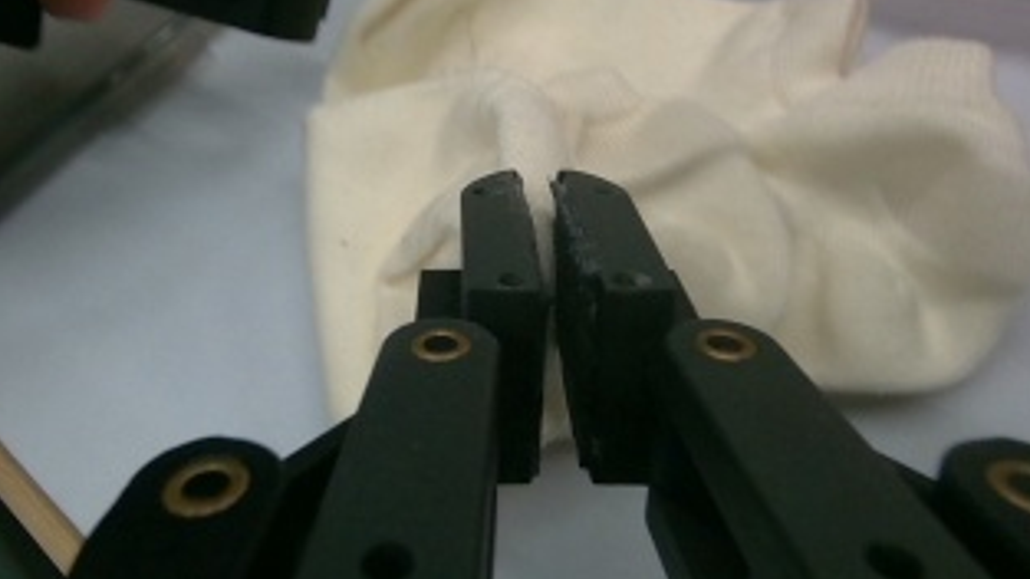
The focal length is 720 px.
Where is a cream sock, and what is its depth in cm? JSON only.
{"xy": [709, 179], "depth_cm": 10.4}
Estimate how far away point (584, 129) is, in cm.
12.6
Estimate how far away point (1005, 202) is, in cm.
8.8
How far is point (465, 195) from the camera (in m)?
0.10
